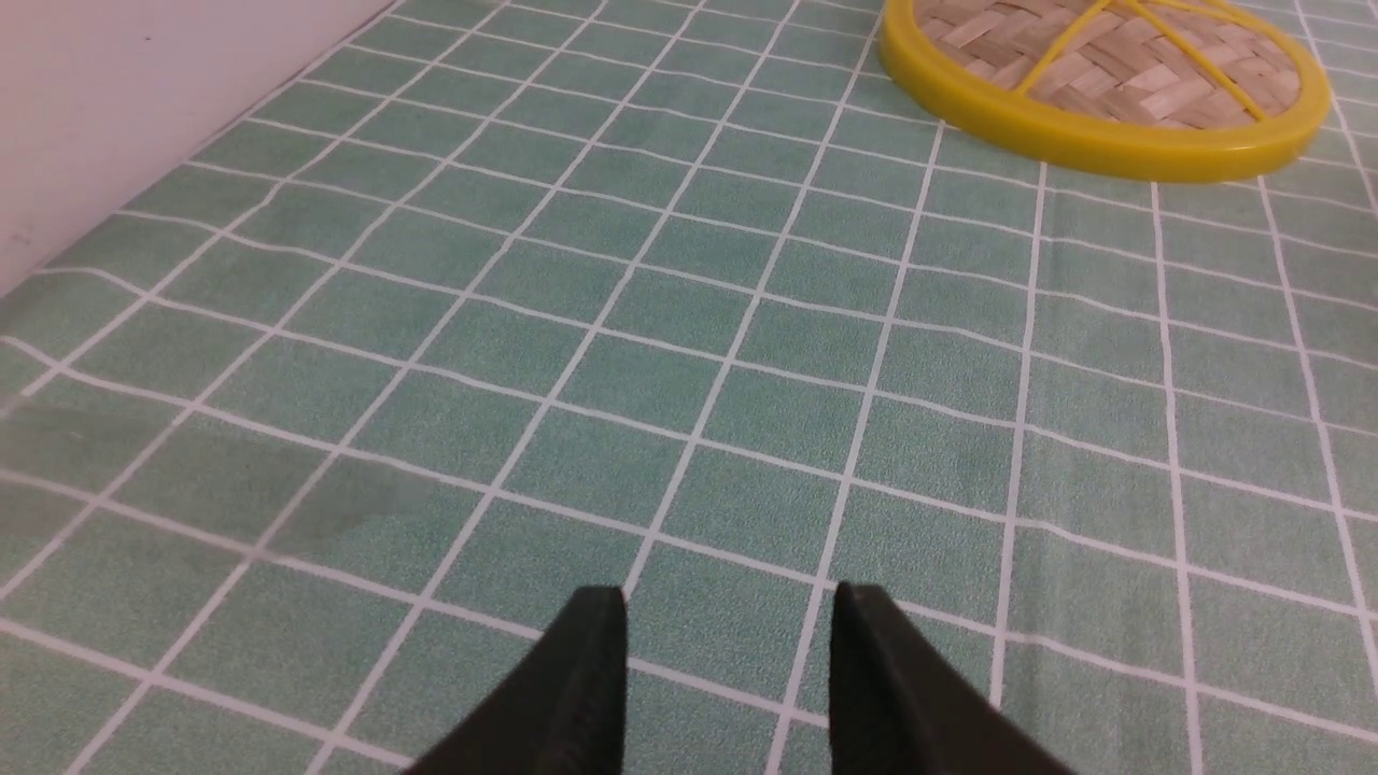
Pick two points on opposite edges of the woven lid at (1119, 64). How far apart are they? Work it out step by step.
True size ≈ 17.6 cm
Edges: (959, 64), (1295, 64)
Apparent size = 1295 - 959 = 336 px
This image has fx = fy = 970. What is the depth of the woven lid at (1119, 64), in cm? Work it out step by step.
Distance from the camera = focal length * true size / apparent size = 970 * 17.6 / 336 = 50.8 cm
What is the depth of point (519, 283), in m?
0.360
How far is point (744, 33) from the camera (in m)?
0.529
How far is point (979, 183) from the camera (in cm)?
43.0
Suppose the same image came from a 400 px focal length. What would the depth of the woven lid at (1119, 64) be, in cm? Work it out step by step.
Distance from the camera = focal length * true size / apparent size = 400 * 17.6 / 336 = 21.0 cm
